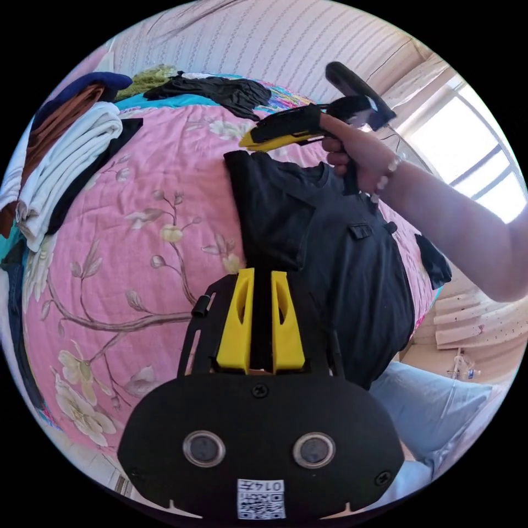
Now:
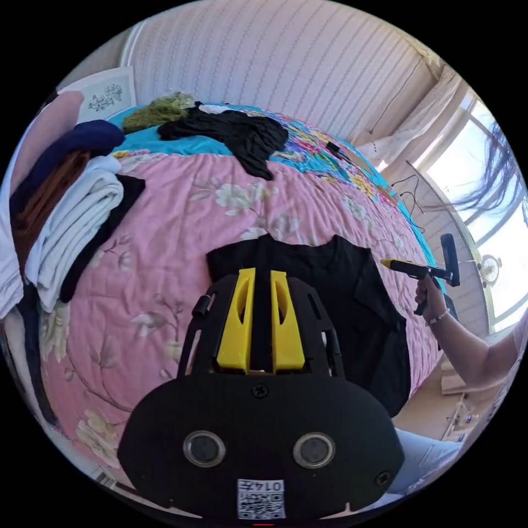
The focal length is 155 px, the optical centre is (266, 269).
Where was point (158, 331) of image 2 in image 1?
[154, 222]
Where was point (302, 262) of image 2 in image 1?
[293, 175]
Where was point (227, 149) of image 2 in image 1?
[214, 102]
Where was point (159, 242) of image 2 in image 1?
[158, 156]
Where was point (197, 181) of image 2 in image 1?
[191, 119]
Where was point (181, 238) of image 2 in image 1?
[179, 152]
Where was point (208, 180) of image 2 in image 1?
[201, 118]
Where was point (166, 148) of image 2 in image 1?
[156, 104]
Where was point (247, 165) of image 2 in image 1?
[235, 111]
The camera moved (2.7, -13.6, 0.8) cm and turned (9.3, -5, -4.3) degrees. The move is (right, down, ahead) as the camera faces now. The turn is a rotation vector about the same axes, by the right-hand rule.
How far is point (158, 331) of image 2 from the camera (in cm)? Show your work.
Same point in image 1: (154, 222)
Lens distortion: too large to triangulate
Estimated depth: about 18.0 cm
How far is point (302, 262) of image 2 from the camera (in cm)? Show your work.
Same point in image 1: (293, 175)
Lens distortion: too large to triangulate
Estimated depth: about 31.8 cm
